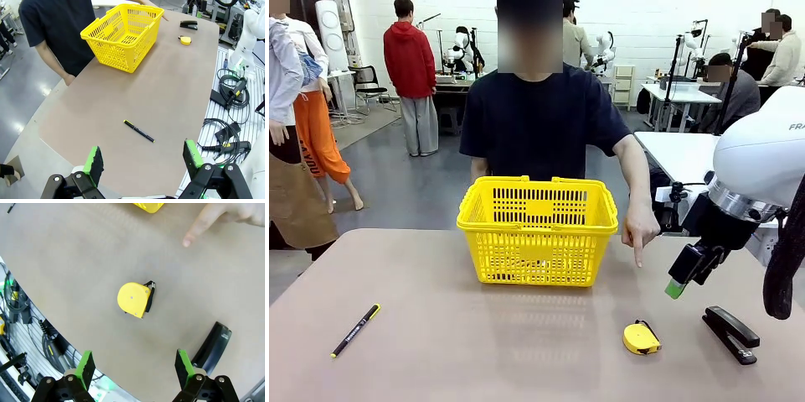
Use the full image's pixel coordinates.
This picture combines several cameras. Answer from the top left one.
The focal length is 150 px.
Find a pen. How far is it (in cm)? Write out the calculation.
Location: (139, 131)
Edges: (124, 120), (154, 142)
Apparent size = sqrt((154 - 124)^2 + (142 - 120)^2) = 37 px
Physical size: about 13.3 cm
Depth = focal length * physical size / apparent size = 150 * 13.3 / 37 = 53.9 cm
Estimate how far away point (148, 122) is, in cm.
53.8
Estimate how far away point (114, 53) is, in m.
0.571
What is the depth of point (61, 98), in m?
0.627
